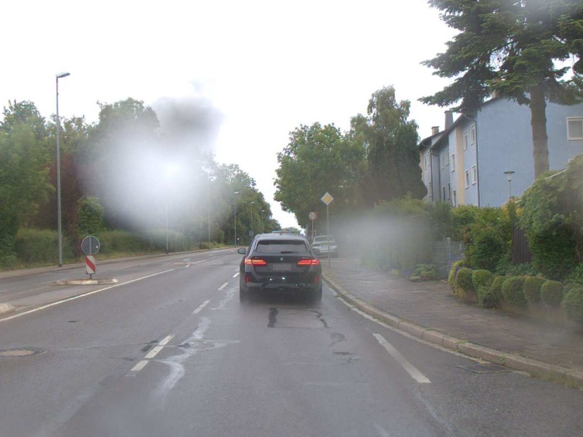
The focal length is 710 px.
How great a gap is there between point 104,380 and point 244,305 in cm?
783

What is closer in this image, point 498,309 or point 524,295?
point 524,295

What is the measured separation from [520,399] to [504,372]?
143 centimetres

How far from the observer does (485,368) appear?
27.3 ft

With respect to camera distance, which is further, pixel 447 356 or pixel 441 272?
pixel 441 272

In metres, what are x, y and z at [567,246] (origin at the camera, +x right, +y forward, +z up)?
(4.54, 11.70, -0.44)

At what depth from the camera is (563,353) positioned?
8538mm

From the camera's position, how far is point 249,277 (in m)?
15.0

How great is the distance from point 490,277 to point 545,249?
200 centimetres

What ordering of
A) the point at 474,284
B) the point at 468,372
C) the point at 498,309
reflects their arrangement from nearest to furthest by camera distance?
the point at 468,372 → the point at 498,309 → the point at 474,284

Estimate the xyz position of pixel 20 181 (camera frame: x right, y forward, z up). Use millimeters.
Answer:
(-13663, 35506, 1781)

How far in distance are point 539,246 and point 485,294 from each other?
1820 mm

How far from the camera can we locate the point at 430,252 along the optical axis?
68.9 feet

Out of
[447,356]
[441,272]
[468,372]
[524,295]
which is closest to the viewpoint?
[468,372]

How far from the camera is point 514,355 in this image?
854 cm

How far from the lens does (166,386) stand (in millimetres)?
7322

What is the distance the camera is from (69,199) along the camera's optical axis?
45048 millimetres

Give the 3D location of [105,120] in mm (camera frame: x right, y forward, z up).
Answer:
(-18161, 69009, 9113)

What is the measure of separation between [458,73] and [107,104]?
1954 inches

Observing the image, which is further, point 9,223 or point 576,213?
point 9,223

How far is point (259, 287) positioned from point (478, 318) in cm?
493

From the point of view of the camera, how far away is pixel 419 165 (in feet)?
219

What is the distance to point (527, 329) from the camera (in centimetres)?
1038
